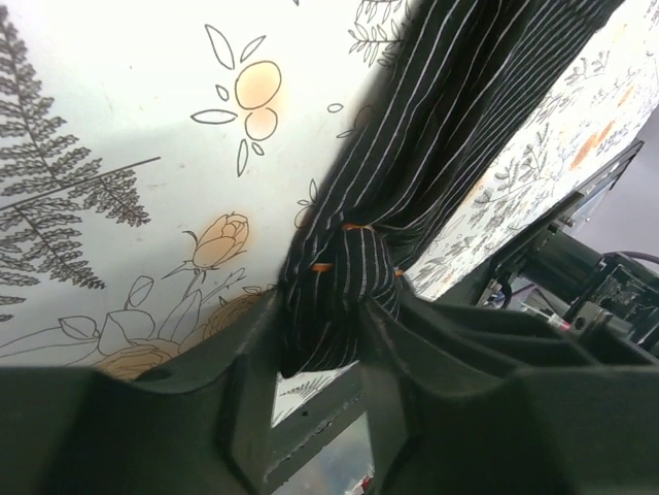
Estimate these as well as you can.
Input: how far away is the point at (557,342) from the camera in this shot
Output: 160 mm.
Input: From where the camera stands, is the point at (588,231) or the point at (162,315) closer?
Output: The point at (162,315).
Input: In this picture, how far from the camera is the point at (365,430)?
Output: 418 mm.
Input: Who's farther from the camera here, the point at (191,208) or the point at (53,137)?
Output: The point at (191,208).
